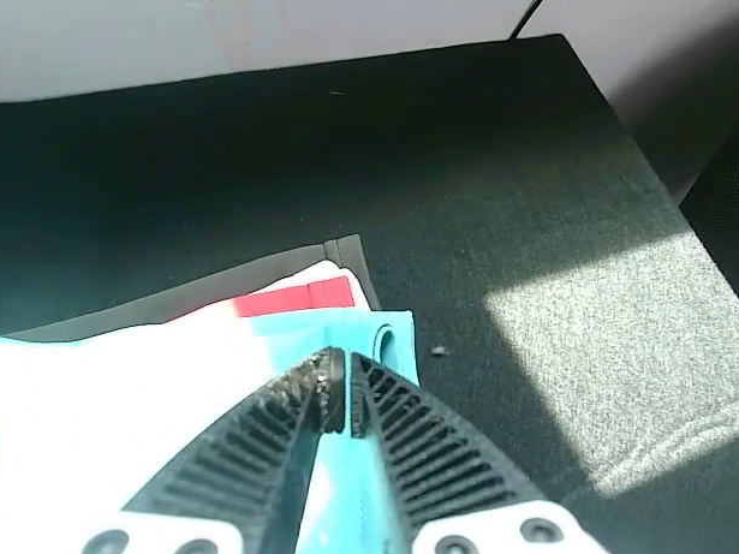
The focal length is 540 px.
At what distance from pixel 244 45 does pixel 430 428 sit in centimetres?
29.7

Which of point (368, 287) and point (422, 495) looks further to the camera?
point (368, 287)

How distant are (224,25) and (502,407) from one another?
26.6 cm

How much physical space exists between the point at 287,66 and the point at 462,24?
4.99 inches

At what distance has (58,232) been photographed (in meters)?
0.287

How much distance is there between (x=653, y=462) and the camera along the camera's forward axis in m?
0.292

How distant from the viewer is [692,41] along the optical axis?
0.484 m

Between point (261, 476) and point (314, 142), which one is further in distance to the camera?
point (314, 142)

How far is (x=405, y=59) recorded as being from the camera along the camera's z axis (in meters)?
0.382

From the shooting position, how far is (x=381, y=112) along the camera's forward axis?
358mm

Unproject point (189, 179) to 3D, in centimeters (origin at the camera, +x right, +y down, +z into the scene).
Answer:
(-10.3, -5.6, 31.3)

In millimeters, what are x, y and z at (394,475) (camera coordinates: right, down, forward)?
(4, 35, 95)

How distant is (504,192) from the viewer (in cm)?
34.9

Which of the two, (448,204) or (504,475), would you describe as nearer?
(504,475)

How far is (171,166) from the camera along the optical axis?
0.314m

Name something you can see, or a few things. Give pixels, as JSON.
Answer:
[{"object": "teal shirt", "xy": [386, 352]}, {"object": "red shirt", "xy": [290, 303]}]

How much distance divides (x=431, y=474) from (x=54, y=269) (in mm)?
253

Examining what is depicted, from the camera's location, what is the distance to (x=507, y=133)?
1.215 ft
